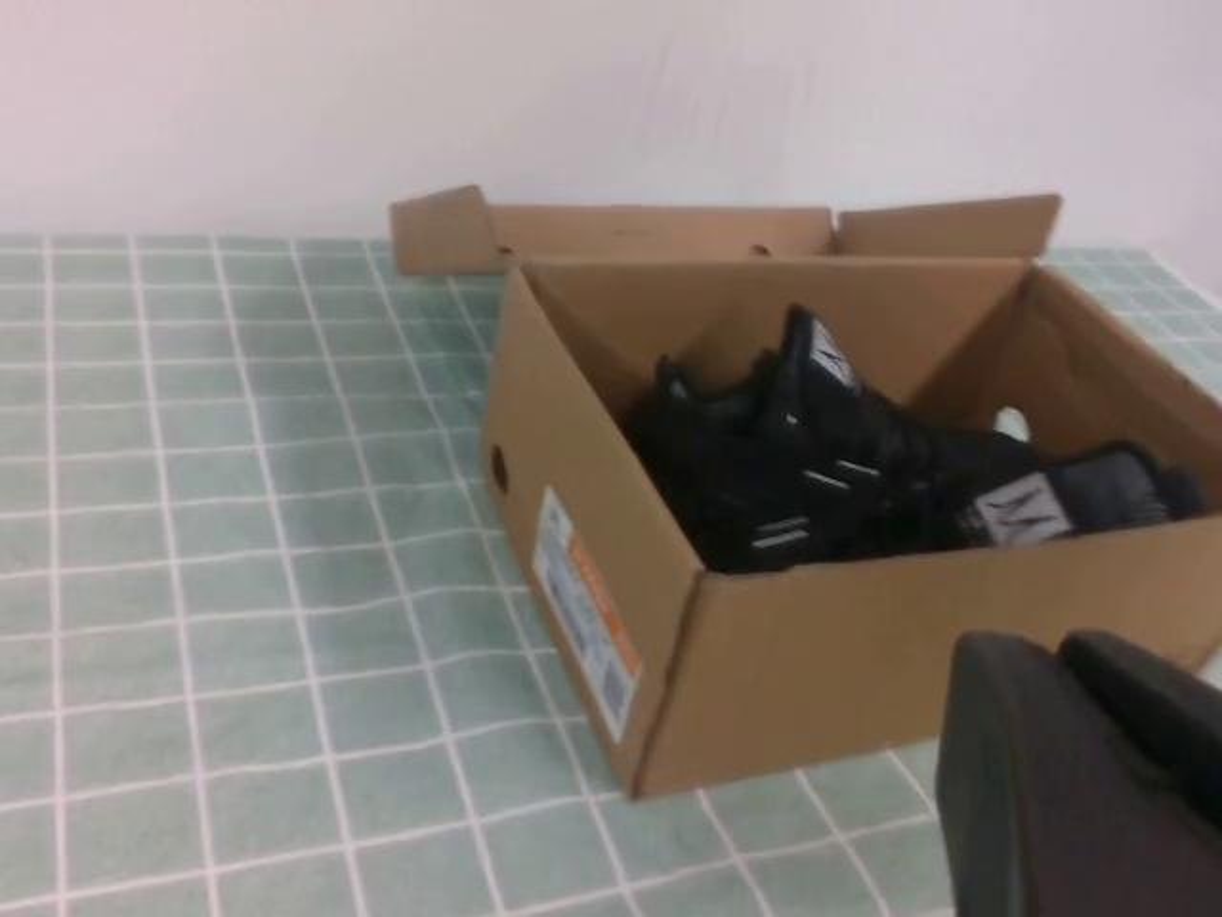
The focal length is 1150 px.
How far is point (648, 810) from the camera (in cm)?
44.4
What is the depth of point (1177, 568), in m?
0.483
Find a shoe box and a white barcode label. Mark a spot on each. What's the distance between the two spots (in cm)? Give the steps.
Shoe box: pixel (447, 230), depth ~ 57.5 cm
White barcode label: pixel (587, 616), depth ~ 46.0 cm
Offset in the image plane ~ 19.2 cm
Depth offset = 57.5 - 46.0 = 11.5 cm
Total distance = sqrt(offset in the image plane**2 + depth offset**2) = sqrt(19.2**2 + 11.5**2) = 22.4 cm
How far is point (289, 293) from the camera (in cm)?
68.6
